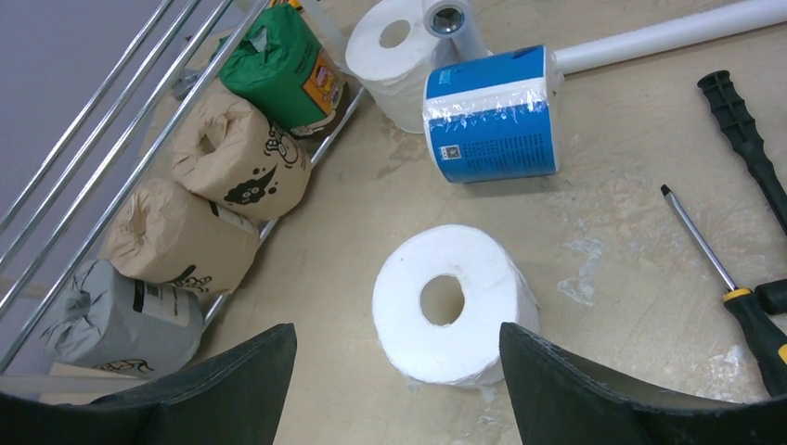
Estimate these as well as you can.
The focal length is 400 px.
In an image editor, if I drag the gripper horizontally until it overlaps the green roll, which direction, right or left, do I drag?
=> Left
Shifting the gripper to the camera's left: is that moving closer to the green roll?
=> Yes
